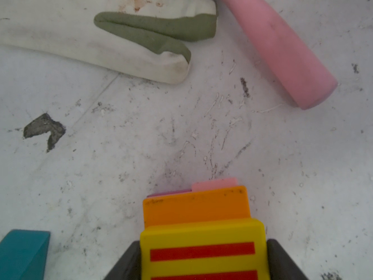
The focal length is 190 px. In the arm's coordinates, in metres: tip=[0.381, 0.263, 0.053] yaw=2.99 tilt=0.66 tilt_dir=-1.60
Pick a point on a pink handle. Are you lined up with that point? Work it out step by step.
Pink handle: at (276, 41)
Where the gripper would land if lowered vertically: (201, 249)
Gap right in the image ≈ 0.046 m
Gap up in the image ≈ 0.110 m
Image right, in the arm's axes = (cos(yaw), sin(yaw)) = (cos(2.99), sin(2.99)) = (-0.989, 0.151)
Image up, in the arm's axes = (-sin(yaw), cos(yaw)) = (-0.151, -0.989)
Move = gap right * image right + gap up * image up = 0.046 * (-0.989, 0.151) + 0.110 * (-0.151, -0.989) = (-0.062, -0.102) m
Goal = tip + move = (0.381, 0.263) + (-0.062, -0.102) = (0.319, 0.161) m
Length of the move = sqrt((-0.062)^2 + (-0.102)^2) = 0.119 m
Lined up (within 0.02 m)? 0.119 >= 0.02, so no
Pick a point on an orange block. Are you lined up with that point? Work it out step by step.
Orange block: at (196, 208)
Where the gripper would land if lowered vertically: (201, 249)
Gap right in the image ≈ -0.004 m
Gap up in the image ≈ 0.018 m
Image right, in the arm's axes = (cos(yaw), sin(yaw)) = (cos(2.99), sin(2.99)) = (-0.989, 0.151)
Image up, in the arm's axes = (-sin(yaw), cos(yaw)) = (-0.151, -0.989)
Move = gap right * image right + gap up * image up = -0.004 * (-0.989, 0.151) + 0.018 * (-0.151, -0.989) = (0.001, -0.018) m
Goal = tip + move = (0.381, 0.263) + (0.001, -0.018) = (0.382, 0.245) m
Length of the move = sqrt(0.001^2 + (-0.018)^2) = 0.018 m
Lined up (within 0.02 m)? 0.018 < 0.02, so yes
